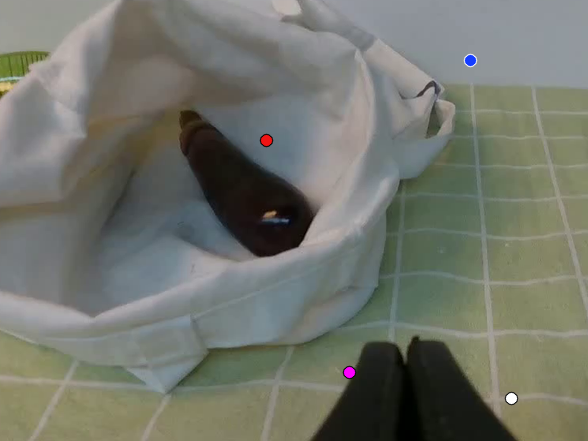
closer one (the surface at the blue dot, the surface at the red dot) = the surface at the red dot
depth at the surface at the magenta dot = 32.7 cm
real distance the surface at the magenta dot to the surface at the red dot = 15.5 cm
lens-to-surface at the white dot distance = 31.0 cm
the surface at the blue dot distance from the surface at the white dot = 31.8 cm
